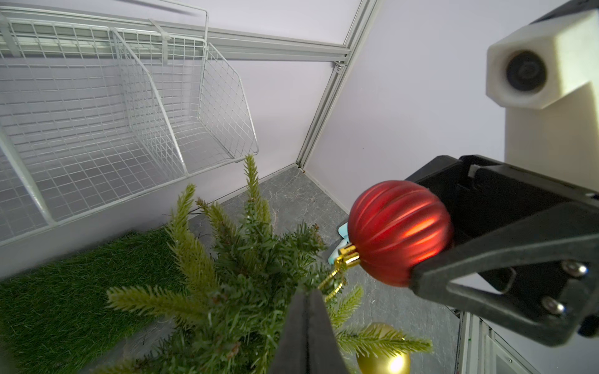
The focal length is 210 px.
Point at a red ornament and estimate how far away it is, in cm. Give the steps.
Location: (400, 229)
Endpoints: (360, 264), (431, 192)
Apparent span = sqrt((431 - 360)^2 + (264 - 192)^2) = 101 px
Actual span: about 5.1 cm
Distance = focal length * actual span / apparent span = 210 * 5.1 / 101 = 10.6 cm
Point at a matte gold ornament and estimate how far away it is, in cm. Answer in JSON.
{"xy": [379, 361], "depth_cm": 21.6}
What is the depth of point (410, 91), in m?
0.56
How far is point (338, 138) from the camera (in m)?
0.73
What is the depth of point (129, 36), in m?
0.25
